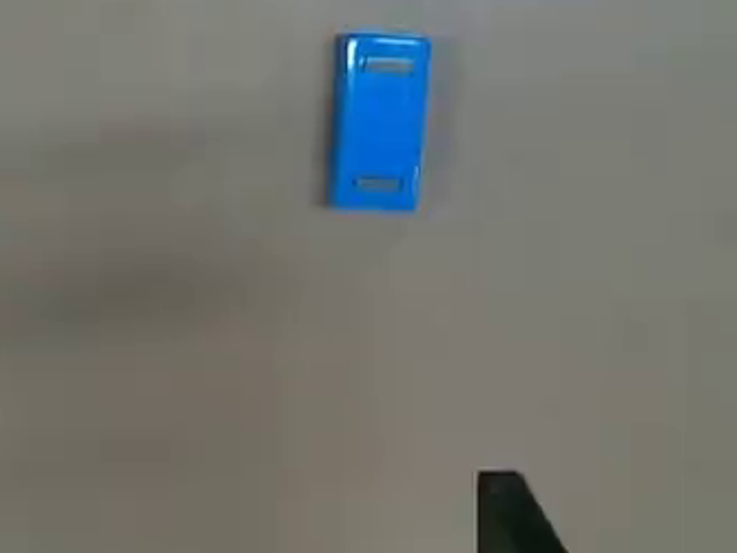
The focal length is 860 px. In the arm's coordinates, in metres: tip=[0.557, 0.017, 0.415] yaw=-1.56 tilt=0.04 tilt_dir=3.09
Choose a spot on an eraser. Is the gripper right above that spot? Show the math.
Eraser: pixel (381, 118)
Going straight down, the gripper lands at: (270, 163)
Error right in the image: about 0.068 m
Error up in the image: about 0.032 m
Image right, in the arm's axes = (cos(yaw), sin(yaw)) = (cos(-1.56), sin(-1.56)) = (0.011, -1.000)
Image up, in the arm's axes = (-sin(yaw), cos(yaw)) = (1.000, 0.011)
Move = error right * image right + error up * image up = 0.068 * (0.011, -1.000) + 0.032 * (1.000, 0.011) = (0.033, -0.068) m
Goal = tip + move = (0.557, 0.017) + (0.033, -0.068) = (0.590, -0.051) m
Distance to move = sqrt(0.033^2 + (-0.068)^2) = 0.076 m
Lined up (within 0.02 m)? 0.076 >= 0.02, so no
